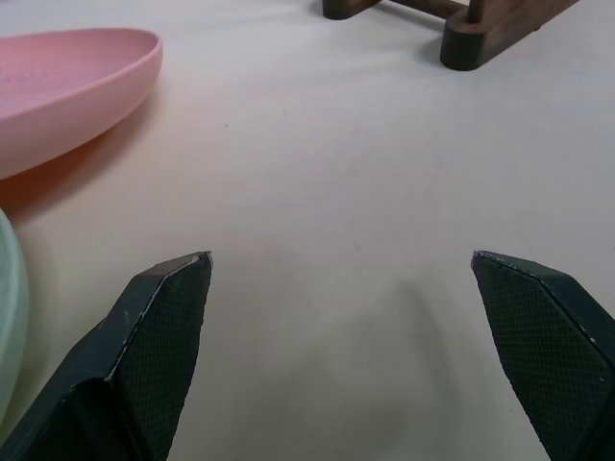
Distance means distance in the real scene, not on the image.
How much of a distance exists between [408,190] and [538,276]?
75 millimetres

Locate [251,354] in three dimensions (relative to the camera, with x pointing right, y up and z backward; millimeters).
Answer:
(-16, -35, -107)

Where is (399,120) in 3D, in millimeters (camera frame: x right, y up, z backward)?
(42, 51, -173)

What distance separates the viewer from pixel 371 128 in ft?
0.562

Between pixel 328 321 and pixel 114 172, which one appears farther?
pixel 114 172

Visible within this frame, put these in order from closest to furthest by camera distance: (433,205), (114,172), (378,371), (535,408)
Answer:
(535,408)
(378,371)
(433,205)
(114,172)

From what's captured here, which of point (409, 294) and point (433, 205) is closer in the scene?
point (409, 294)

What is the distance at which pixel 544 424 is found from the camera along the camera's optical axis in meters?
0.071

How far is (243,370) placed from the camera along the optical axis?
4.07 inches

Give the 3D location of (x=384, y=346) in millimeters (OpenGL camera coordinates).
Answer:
(22, -32, -107)

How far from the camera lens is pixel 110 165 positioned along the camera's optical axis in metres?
0.172

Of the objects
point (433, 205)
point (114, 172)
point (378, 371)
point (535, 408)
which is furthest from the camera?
point (114, 172)

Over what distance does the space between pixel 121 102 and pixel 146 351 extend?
0.424ft

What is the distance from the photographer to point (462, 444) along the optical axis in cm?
8.6

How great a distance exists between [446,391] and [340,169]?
3.64 inches

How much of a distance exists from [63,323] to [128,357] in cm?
7.6

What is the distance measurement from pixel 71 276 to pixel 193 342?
0.075m

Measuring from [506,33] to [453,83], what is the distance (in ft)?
0.141

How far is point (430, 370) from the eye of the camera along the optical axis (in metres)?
0.101

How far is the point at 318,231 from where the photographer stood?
137 millimetres

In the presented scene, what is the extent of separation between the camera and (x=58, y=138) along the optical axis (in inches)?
5.48

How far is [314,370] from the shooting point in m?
0.104
